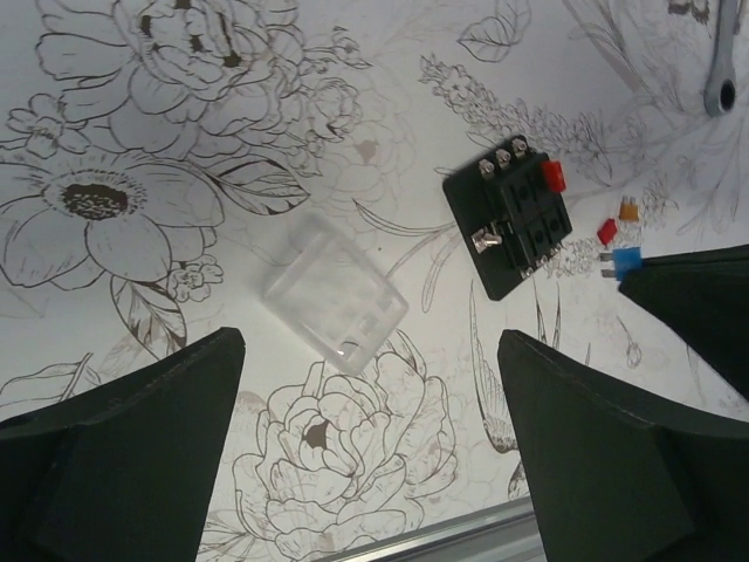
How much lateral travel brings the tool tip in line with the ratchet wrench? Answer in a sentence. The left-right offset of the ratchet wrench with respect to the end effector is 30.2 centimetres right.
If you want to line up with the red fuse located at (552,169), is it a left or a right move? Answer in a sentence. To grasp the red fuse located at (552,169), the jaws have to slide right.
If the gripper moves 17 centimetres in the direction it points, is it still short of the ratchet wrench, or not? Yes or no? yes
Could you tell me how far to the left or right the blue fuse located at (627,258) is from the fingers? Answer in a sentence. Measured sideways from the fingers, the position of the blue fuse located at (627,258) is 13.0 centimetres right.
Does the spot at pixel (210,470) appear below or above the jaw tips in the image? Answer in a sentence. In the image, the spot at pixel (210,470) is below the jaw tips.
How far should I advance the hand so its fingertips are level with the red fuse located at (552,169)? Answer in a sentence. Looking down the gripper's axis, the fingertips are behind the red fuse located at (552,169) by 14.4 centimetres.
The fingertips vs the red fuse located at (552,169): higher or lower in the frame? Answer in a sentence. In the frame, the fingertips appear lower than the red fuse located at (552,169).
